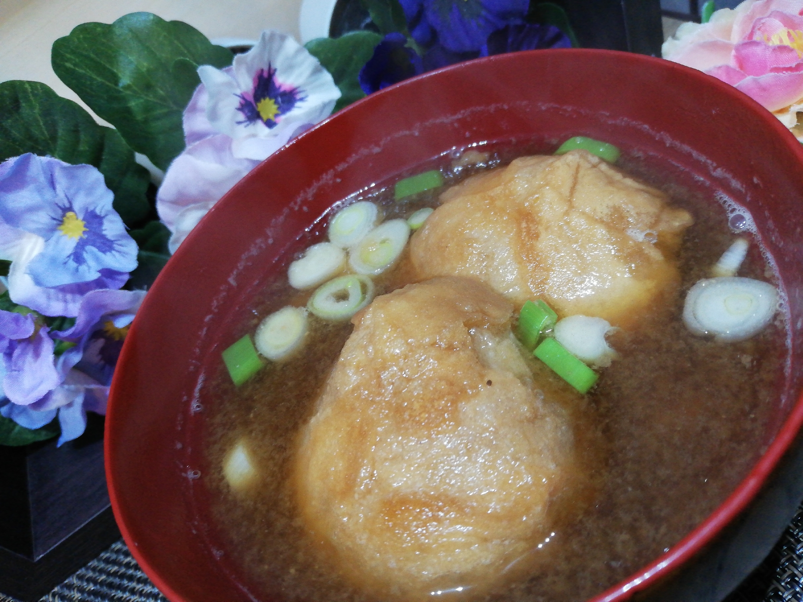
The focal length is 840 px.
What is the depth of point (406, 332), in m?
0.131
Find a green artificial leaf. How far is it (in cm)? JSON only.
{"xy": [137, 77], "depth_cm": 17.7}
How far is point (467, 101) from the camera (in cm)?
16.8
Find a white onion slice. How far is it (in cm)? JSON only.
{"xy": [730, 307], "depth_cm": 13.6}
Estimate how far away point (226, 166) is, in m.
0.176
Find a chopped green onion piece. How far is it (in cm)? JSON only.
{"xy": [341, 297], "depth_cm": 16.0}
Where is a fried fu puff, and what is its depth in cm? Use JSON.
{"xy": [557, 236], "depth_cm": 13.9}
